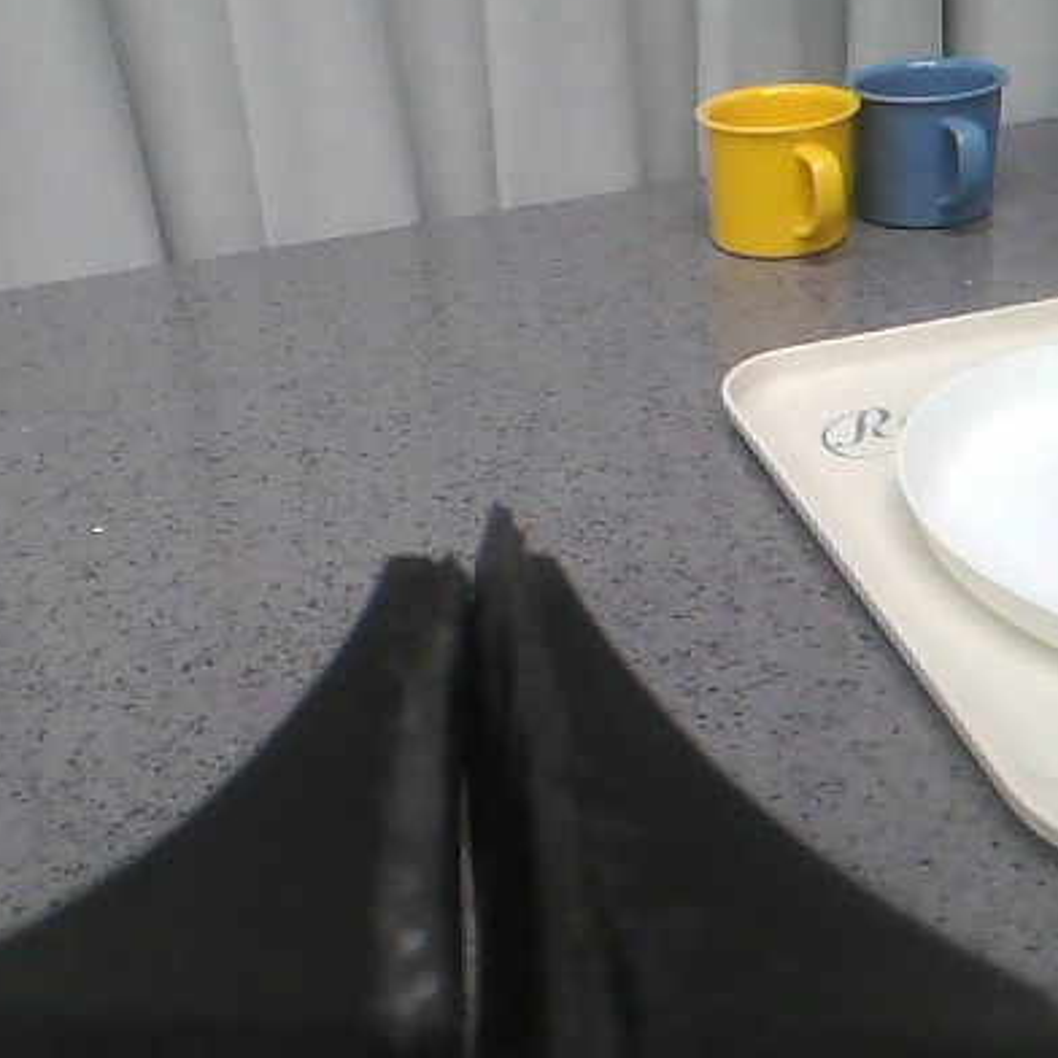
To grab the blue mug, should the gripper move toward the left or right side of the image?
right

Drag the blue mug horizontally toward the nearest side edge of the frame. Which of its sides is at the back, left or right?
left

